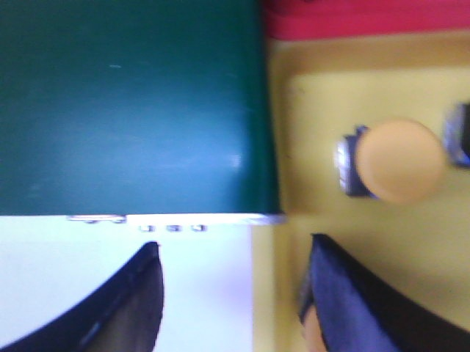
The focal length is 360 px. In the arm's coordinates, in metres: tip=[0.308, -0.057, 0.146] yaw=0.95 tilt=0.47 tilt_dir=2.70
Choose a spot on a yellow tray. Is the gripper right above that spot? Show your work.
Yellow tray: at (332, 86)
Going straight down, the gripper lands at: (256, 237)
Offset right in the picture ~ 0.053 m
Offset up in the picture ~ 0.098 m
Picture right, in the arm's axes = (cos(yaw), sin(yaw)) = (cos(0.95), sin(0.95)) = (0.582, 0.813)
Picture up, in the arm's axes = (-sin(yaw), cos(yaw)) = (-0.813, 0.582)
Move = offset right * picture right + offset up * picture up = 0.053 * (0.582, 0.813) + 0.098 * (-0.813, 0.582) = (-0.049, 0.100) m
Target = tip + move = (0.308, -0.057) + (-0.049, 0.100) = (0.259, 0.043) m
Distance to move = sqrt((-0.049)**2 + 0.100**2) = 0.111 m
Lined up (within 0.02 m)? 0.111 >= 0.02, so no
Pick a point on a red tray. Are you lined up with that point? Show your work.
Red tray: at (292, 20)
Going straight down, the gripper lands at: (256, 237)
Offset right in the picture ~ 0.026 m
Offset up in the picture ~ 0.129 m
Picture right, in the arm's axes = (cos(yaw), sin(yaw)) = (cos(0.95), sin(0.95)) = (0.582, 0.813)
Picture up, in the arm's axes = (-sin(yaw), cos(yaw)) = (-0.813, 0.582)
Move = offset right * picture right + offset up * picture up = 0.026 * (0.582, 0.813) + 0.129 * (-0.813, 0.582) = (-0.090, 0.096) m
Target = tip + move = (0.308, -0.057) + (-0.090, 0.096) = (0.218, 0.039) m
Distance to move = sqrt((-0.090)**2 + 0.096**2) = 0.132 m
Lined up (within 0.02 m)? 0.132 >= 0.02, so no
